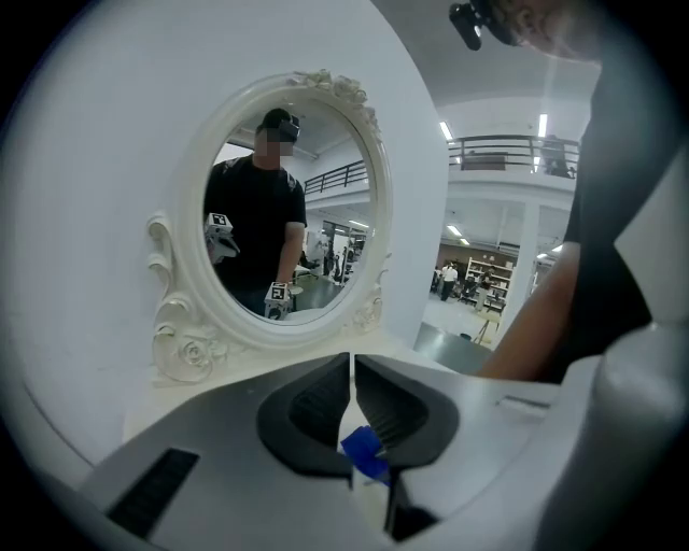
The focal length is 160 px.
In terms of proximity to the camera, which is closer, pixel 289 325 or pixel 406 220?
pixel 289 325

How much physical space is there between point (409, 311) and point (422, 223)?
500mm

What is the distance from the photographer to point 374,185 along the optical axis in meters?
0.483

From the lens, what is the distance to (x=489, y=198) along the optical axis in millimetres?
2003

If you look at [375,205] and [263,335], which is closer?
[263,335]

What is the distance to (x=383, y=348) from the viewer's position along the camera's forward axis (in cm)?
54.4

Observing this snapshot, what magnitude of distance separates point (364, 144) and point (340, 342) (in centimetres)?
63.3

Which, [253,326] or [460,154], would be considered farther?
[460,154]

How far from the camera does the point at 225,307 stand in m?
0.250

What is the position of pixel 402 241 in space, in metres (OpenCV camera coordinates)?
(0.222, -0.135, 0.634)

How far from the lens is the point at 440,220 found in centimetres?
100.3

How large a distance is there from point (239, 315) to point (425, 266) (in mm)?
966

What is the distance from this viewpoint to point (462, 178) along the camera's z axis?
2.188m

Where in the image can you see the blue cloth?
(366,453)

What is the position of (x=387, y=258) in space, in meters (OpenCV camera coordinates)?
(0.141, -0.057, 0.570)

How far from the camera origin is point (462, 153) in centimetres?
225.5

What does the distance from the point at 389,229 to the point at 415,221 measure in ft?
0.818

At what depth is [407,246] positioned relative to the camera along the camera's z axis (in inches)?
26.83
